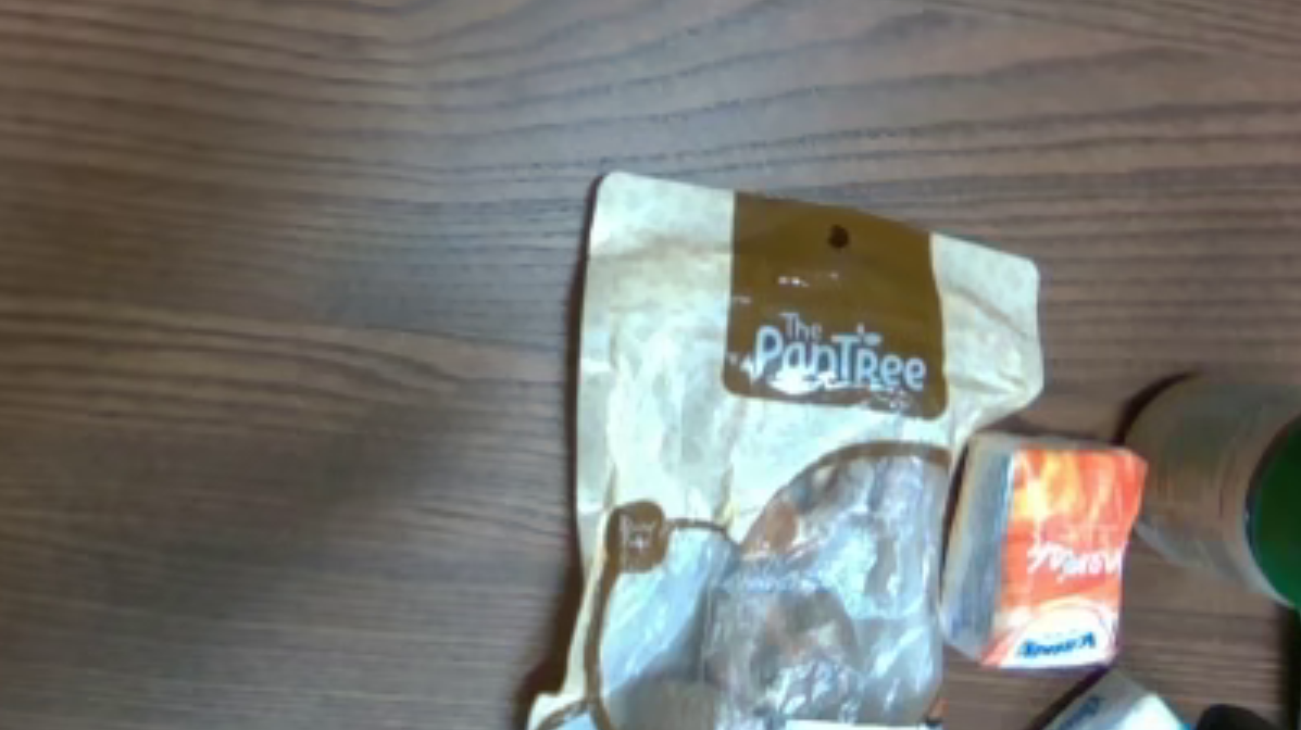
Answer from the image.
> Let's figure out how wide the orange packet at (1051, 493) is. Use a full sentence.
The orange packet at (1051, 493) is approximately 5.4 cm in width.
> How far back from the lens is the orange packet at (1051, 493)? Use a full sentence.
The orange packet at (1051, 493) is at a depth of 33.3 cm.
